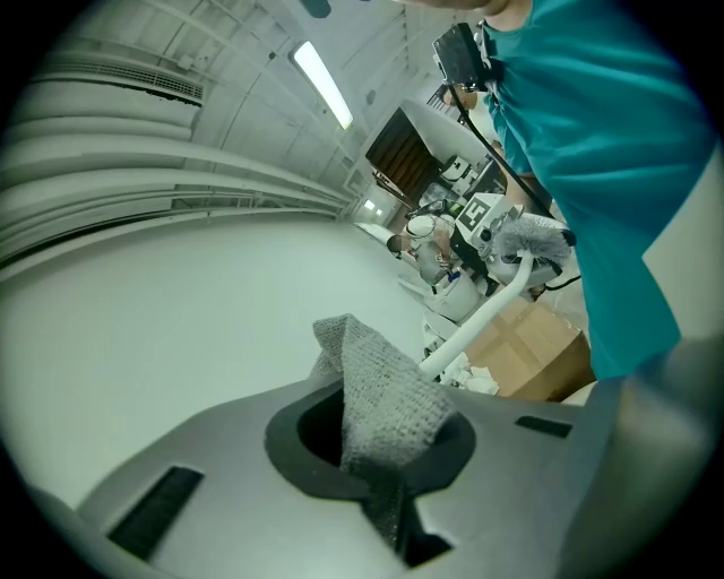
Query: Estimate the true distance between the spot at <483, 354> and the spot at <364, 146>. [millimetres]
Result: That's roughly 3332mm.
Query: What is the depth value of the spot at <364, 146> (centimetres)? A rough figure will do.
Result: 246cm, roughly.
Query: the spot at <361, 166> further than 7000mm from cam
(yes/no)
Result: no
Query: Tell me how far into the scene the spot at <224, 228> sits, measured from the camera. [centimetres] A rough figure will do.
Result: It's about 106cm away.
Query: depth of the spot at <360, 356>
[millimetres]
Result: Looks like 84mm.
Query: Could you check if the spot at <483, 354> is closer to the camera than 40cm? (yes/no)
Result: no
